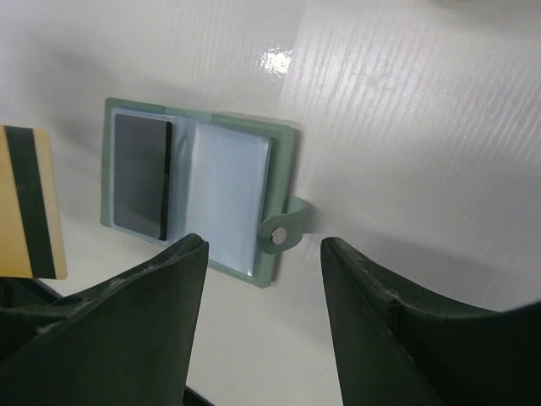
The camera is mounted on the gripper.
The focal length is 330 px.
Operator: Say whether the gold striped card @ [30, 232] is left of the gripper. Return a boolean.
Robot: True
